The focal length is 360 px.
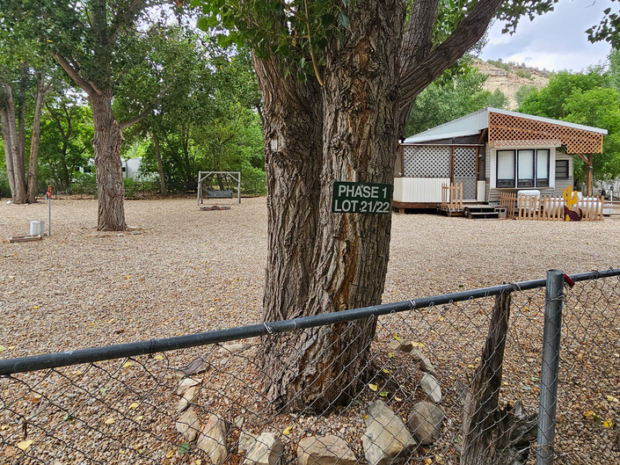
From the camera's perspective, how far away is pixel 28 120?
22.2m

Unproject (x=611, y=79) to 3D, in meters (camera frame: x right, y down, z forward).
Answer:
(28.69, -14.66, 32.88)

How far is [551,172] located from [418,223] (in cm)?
731

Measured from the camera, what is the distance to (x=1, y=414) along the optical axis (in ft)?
7.78

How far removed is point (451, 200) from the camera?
41.3ft

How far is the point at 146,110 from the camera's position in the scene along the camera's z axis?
29.3 ft

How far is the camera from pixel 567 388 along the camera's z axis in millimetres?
2500

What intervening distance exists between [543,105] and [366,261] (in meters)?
26.8

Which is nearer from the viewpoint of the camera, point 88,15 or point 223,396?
point 223,396

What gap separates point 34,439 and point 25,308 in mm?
2404

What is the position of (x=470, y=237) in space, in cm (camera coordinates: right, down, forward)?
(360, 6, 821)

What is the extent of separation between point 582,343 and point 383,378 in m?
2.01

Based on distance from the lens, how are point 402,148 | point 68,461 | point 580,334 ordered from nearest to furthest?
point 68,461
point 580,334
point 402,148

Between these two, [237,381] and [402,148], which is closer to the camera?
[237,381]

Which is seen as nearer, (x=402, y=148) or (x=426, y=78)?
(x=426, y=78)

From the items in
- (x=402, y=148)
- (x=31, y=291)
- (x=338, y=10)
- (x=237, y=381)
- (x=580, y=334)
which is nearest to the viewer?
(x=338, y=10)

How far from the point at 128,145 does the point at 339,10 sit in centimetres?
1934

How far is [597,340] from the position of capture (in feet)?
10.5

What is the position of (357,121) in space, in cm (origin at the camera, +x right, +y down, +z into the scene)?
(24, -58, 181)

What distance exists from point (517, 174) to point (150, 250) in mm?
13041

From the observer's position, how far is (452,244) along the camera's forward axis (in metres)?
7.40

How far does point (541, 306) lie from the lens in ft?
13.3

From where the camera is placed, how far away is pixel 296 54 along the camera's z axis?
190cm
